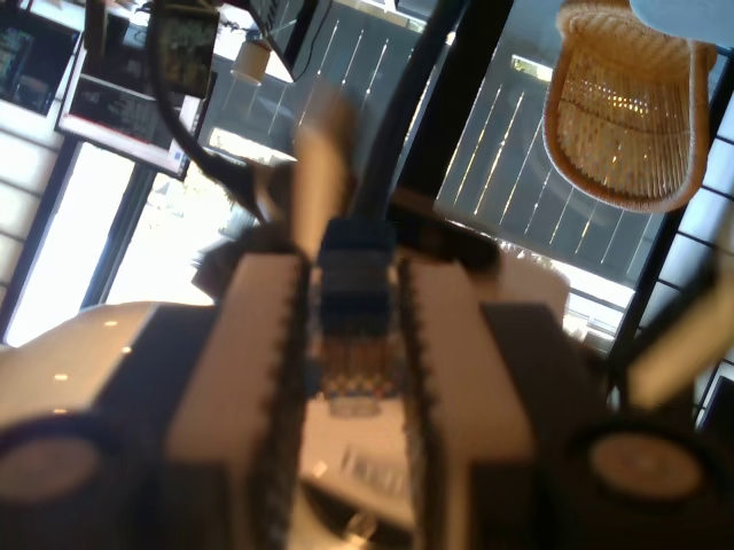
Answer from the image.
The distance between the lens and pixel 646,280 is 2.25 m.
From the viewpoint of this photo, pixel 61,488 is 0.07 m away.
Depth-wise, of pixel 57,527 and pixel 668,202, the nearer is pixel 57,527.
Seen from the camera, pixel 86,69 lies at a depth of 2.16 m.
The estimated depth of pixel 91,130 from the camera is 2.15 m.
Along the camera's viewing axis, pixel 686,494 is 0.07 m out.
